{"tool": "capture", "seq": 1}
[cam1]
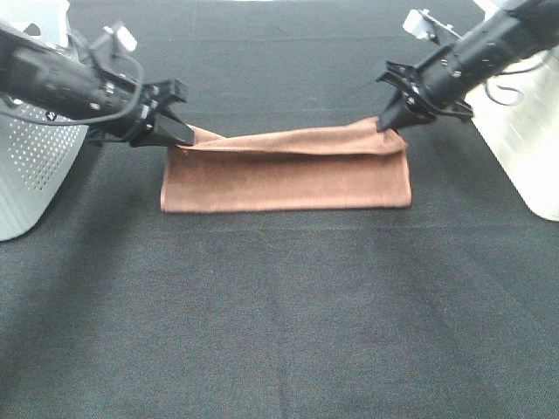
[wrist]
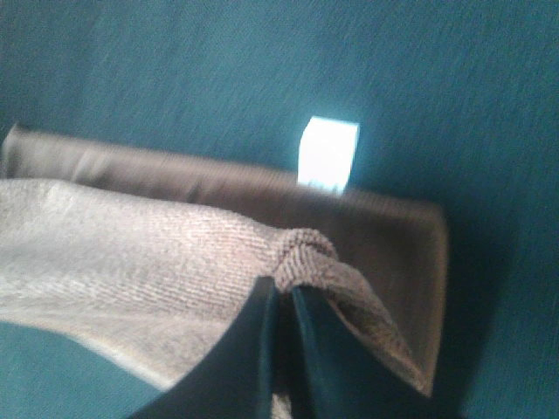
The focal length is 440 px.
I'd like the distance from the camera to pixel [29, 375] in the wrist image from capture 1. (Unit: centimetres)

30 cm

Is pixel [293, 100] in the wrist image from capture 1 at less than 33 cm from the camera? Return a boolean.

true

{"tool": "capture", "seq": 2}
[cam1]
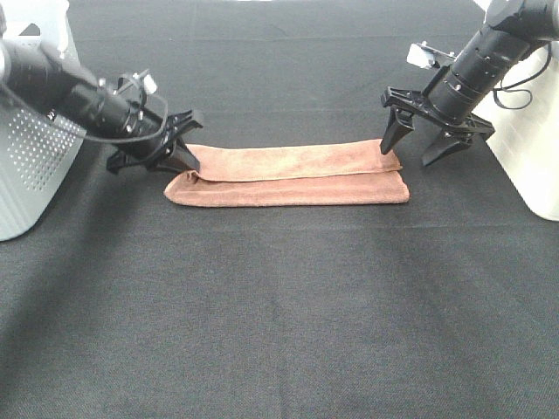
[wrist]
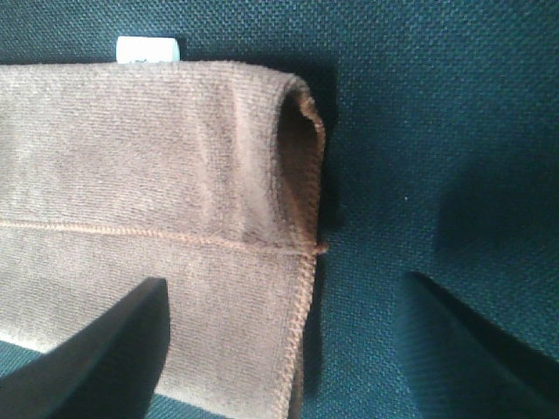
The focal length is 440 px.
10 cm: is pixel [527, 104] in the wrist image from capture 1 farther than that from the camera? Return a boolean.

true

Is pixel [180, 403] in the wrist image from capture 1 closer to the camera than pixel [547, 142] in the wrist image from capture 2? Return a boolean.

true

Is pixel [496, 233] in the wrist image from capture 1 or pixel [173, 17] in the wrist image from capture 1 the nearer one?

pixel [496, 233] in the wrist image from capture 1

